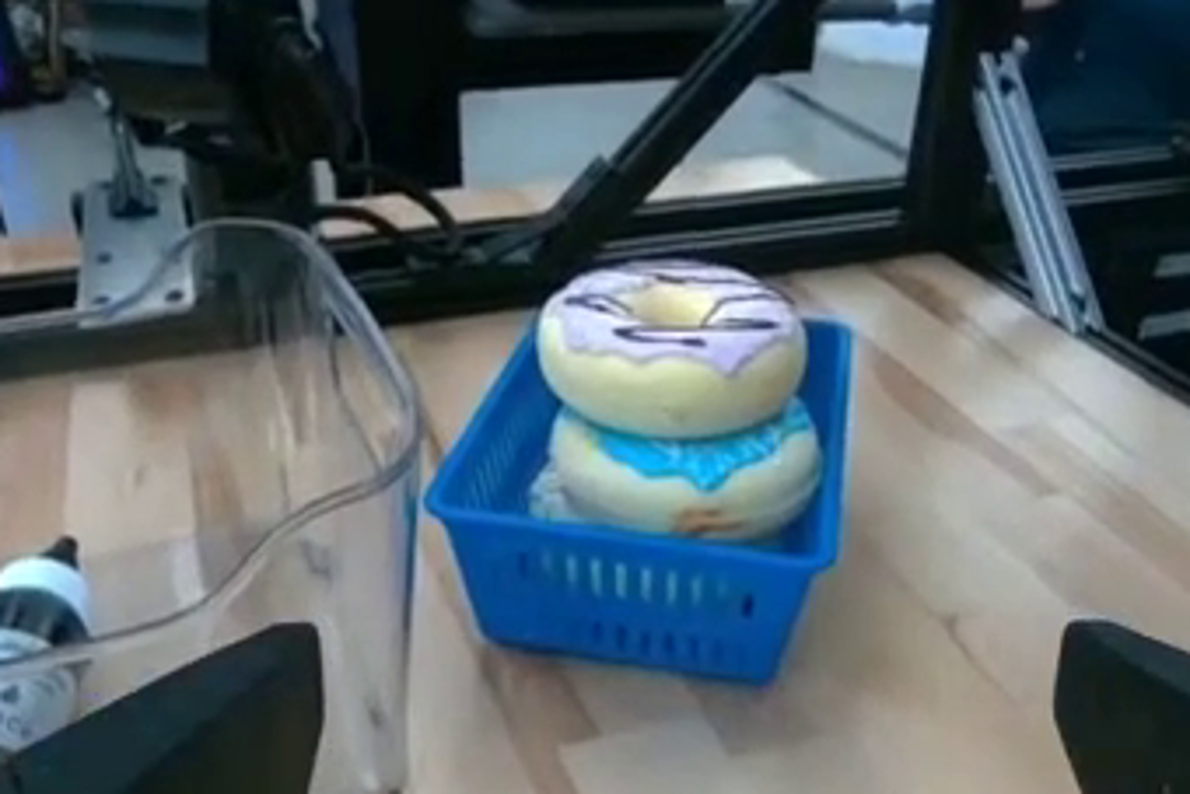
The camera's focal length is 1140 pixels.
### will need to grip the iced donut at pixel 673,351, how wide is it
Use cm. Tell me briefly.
The physical width of the iced donut at pixel 673,351 comes out to 7.7 centimeters.

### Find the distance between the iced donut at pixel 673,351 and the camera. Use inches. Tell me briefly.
The iced donut at pixel 673,351 sits 12.6 inches from the camera.

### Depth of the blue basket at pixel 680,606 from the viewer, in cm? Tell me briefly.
The z-distance from the camera to the blue basket at pixel 680,606 is 31.7 centimeters.

